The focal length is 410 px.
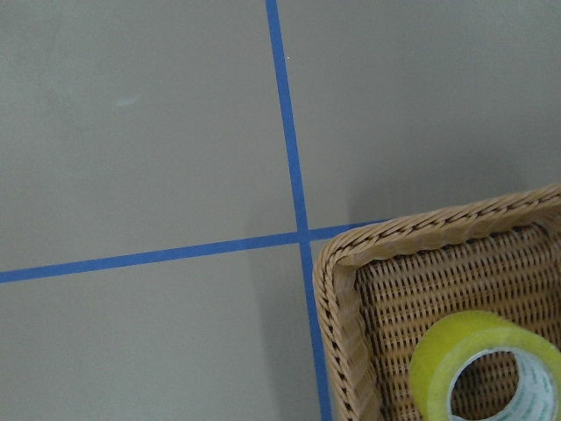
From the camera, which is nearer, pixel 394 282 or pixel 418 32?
pixel 394 282

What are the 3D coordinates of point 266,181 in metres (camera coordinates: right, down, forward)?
(-0.013, -0.031, 0.399)

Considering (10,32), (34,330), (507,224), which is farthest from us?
(10,32)

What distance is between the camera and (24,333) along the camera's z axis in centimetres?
37.7

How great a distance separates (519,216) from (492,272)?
5.8cm

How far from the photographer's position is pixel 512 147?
0.41 metres

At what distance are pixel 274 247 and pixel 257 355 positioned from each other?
0.10 meters

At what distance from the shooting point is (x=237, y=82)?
0.41 meters

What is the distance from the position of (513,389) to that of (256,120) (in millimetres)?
345

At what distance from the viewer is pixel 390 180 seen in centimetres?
40.4

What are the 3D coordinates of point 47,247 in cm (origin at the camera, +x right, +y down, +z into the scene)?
(-22.1, 3.4, 38.6)

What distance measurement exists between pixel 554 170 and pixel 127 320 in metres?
0.45

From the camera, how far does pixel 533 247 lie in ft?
1.21

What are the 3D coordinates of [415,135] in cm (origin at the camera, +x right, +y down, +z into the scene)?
(13.5, -7.7, 41.0)

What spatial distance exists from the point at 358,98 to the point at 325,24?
3.36 inches

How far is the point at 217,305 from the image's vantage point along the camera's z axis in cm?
38.3

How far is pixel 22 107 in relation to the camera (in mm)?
399

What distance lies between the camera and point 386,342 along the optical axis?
0.36 m

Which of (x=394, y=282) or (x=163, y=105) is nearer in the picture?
(x=394, y=282)

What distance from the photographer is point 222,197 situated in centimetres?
39.6

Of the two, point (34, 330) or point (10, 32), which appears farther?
point (10, 32)

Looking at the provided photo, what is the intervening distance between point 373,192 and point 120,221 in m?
0.25

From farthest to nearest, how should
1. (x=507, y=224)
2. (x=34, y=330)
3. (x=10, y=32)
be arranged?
(x=10, y=32)
(x=34, y=330)
(x=507, y=224)
